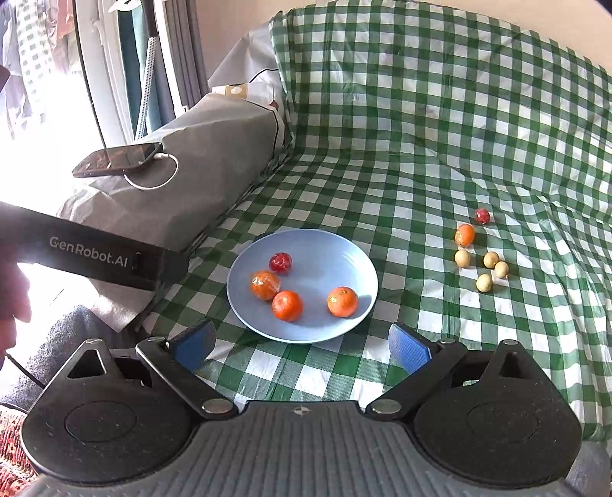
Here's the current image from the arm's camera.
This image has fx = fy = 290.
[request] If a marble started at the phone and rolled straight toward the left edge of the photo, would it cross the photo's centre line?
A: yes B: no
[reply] B: no
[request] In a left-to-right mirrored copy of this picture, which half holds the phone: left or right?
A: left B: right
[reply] B: right
